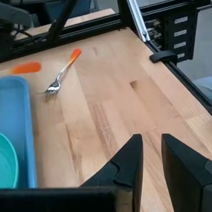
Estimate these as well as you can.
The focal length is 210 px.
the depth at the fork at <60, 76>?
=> roughly 19.0 inches
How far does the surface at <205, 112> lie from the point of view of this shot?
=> roughly 12.9 inches
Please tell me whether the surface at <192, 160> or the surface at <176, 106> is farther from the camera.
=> the surface at <176, 106>
